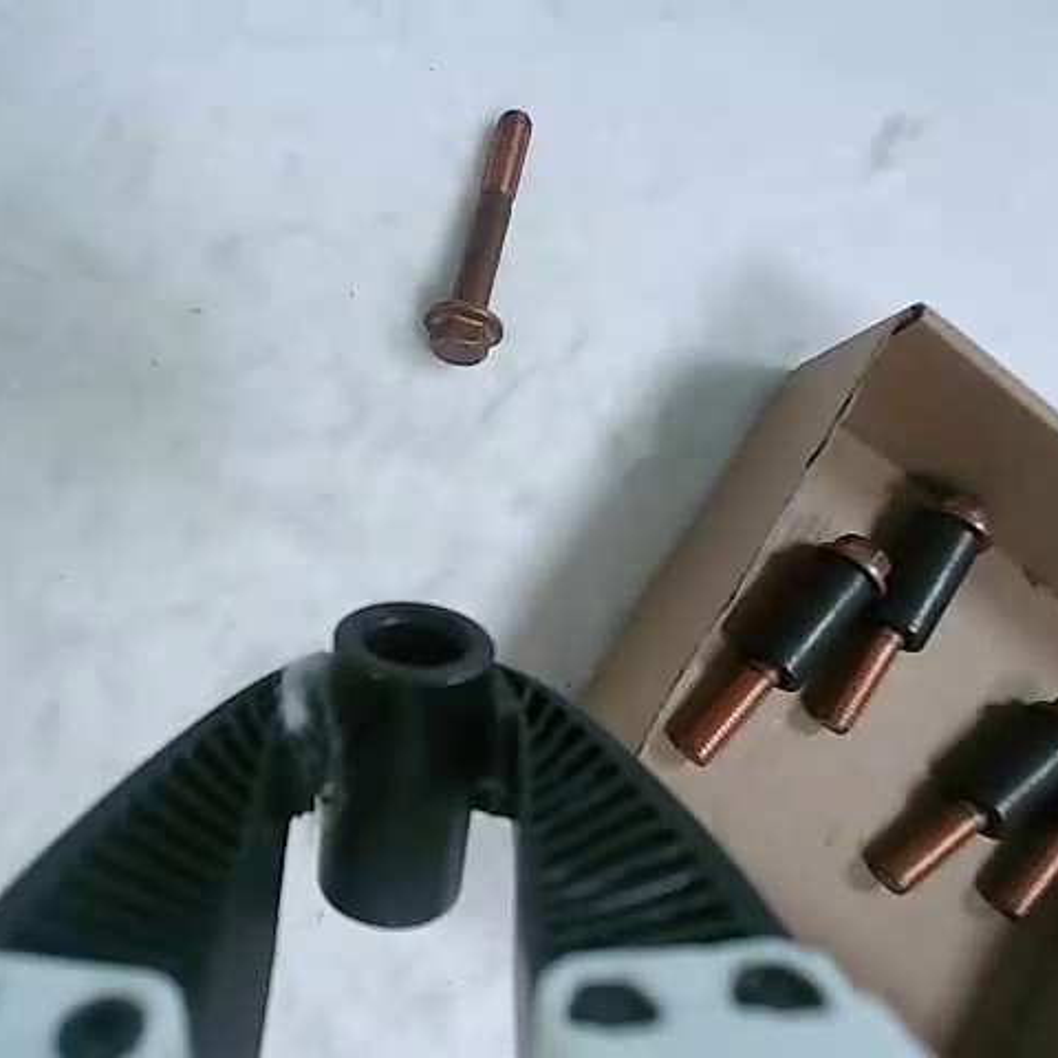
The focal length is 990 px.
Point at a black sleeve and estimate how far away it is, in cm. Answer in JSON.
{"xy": [406, 761], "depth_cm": 11.6}
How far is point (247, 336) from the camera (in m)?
0.25
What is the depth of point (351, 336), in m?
0.26
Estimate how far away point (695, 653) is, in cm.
21.1
